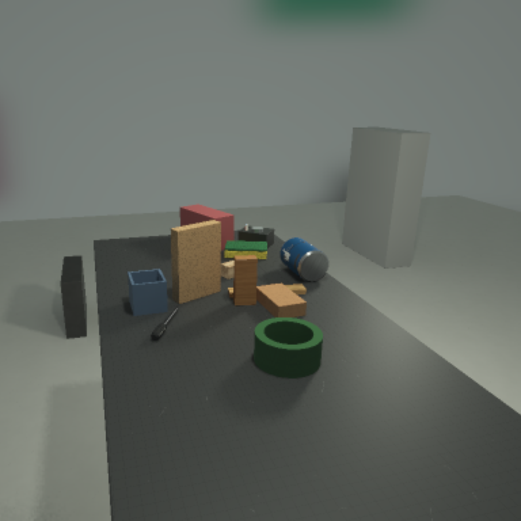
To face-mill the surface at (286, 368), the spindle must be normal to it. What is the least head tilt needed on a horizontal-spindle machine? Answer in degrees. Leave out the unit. 0
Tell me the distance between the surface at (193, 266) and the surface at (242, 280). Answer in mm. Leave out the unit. 100
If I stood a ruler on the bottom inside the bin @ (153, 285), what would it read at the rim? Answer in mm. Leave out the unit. 58
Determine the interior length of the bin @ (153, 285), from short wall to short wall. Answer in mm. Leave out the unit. 62
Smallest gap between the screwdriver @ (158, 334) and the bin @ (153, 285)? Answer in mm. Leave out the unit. 14
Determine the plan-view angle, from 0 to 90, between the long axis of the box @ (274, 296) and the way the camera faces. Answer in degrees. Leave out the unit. 26
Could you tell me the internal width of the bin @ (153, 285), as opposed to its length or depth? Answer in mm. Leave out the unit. 55
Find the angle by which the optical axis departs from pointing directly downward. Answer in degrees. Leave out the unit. 71
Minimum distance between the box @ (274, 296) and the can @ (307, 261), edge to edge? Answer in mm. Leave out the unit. 78
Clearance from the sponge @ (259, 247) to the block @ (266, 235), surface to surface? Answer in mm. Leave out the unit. 13
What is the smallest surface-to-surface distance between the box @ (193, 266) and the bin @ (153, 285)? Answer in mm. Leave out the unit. 20
